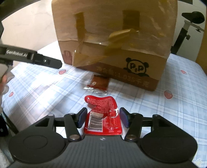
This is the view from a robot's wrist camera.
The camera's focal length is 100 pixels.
How far away from the viewer does the red packet at 103,115 sit?
12.7 cm.
Estimate how far from the lens the spot at 53,43 is.
53.7 cm.
How far does the small dark brown sachet at 98,82 sit from the red packet at 103,115?
10.9 cm.
Depth to the small dark brown sachet at 98,82, please.
22.5 cm.
Find the depth of the spot at 93,89.
21.0 cm.
The spot at 112,36 and the spot at 170,139: which is further from the camera?
The spot at 112,36.
How far off is the spot at 93,89 from the spot at 77,146?
16.6 cm.
